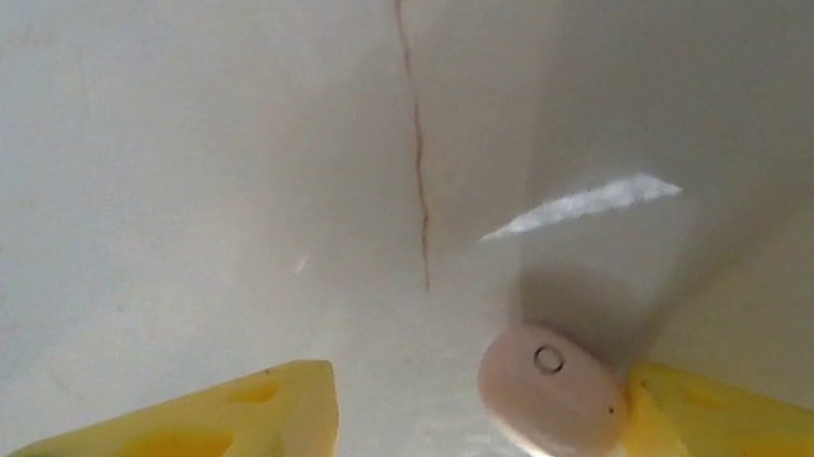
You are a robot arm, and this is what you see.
the loose pink earbud width (real) - 21 mm
the loose pink earbud z distance from camera - 87 mm
